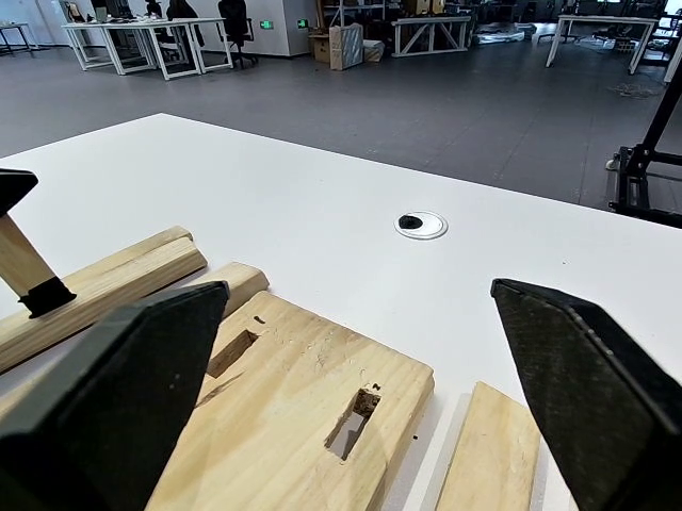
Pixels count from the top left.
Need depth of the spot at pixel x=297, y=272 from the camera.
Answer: 30.4 cm from the camera.
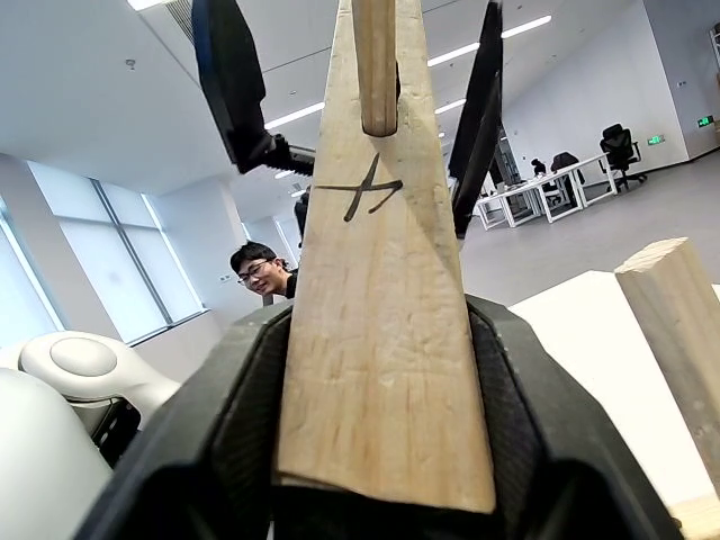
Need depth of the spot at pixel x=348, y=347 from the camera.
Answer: 7.7 cm from the camera.
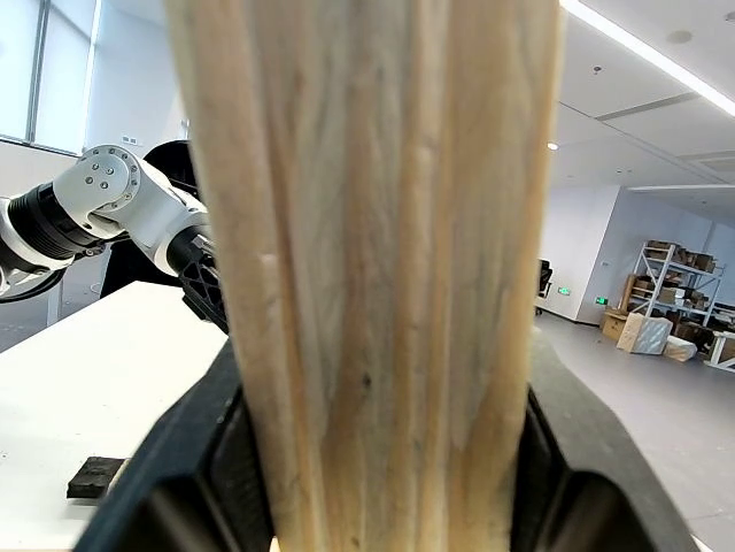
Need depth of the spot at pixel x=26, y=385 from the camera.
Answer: 35.3 cm from the camera.
